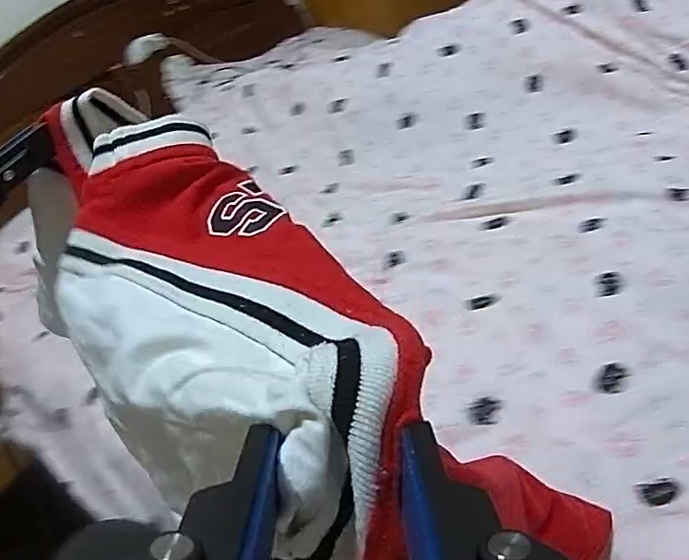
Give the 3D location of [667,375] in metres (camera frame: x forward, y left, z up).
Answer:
(0.423, -0.276, -0.081)

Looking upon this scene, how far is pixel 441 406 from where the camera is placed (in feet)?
1.614

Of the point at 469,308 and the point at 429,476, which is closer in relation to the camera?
the point at 429,476

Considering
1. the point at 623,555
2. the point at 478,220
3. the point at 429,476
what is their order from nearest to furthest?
the point at 429,476 → the point at 623,555 → the point at 478,220

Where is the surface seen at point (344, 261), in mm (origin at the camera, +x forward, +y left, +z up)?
(776, 0, 25)

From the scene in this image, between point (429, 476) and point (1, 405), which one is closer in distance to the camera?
point (429, 476)

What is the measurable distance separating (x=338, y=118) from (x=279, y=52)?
75.2 centimetres

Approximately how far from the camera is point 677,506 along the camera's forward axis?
0.327 meters

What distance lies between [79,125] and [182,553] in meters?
0.236

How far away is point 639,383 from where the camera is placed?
0.429m

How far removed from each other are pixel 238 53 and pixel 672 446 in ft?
5.869

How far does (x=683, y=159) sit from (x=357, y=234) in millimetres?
479

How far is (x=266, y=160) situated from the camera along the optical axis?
120.5cm

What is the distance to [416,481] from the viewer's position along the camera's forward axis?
97 millimetres

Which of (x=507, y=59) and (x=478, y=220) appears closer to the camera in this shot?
(x=478, y=220)

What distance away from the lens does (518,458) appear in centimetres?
41.7

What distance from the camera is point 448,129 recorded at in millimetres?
970

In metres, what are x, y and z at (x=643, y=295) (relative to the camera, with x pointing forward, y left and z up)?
(0.501, -0.293, -0.014)

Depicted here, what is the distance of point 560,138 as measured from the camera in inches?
33.18

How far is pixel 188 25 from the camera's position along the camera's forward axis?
169.2 cm

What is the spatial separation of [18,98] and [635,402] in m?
1.642

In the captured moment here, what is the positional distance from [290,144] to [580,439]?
36.88 inches

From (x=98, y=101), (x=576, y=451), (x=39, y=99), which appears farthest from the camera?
(x=39, y=99)
